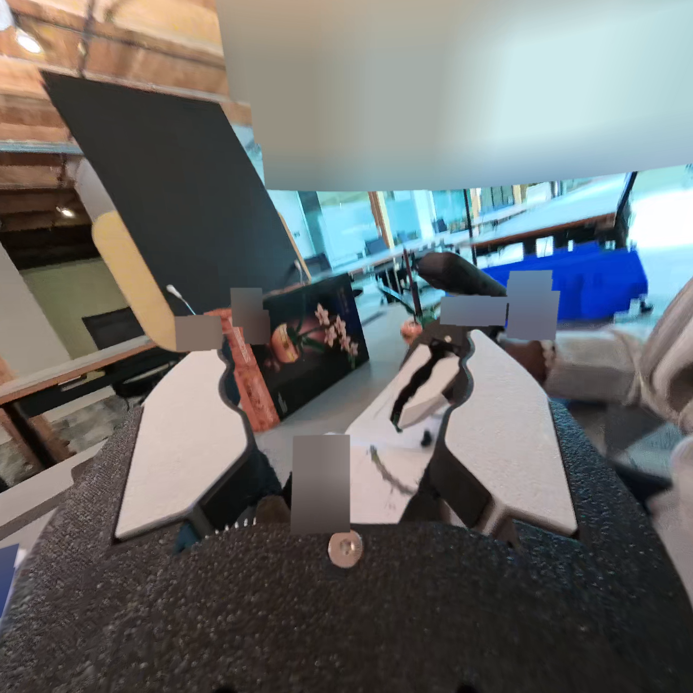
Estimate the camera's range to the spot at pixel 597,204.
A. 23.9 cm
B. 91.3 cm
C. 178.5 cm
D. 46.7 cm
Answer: C
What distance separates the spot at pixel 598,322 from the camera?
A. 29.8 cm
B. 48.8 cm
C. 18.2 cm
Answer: B
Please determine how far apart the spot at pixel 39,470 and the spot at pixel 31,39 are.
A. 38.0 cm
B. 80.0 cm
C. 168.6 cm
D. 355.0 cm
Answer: D
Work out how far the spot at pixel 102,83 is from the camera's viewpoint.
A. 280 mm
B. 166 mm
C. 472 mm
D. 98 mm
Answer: C
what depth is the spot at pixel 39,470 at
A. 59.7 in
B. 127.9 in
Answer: A
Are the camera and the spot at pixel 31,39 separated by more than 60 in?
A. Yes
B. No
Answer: A
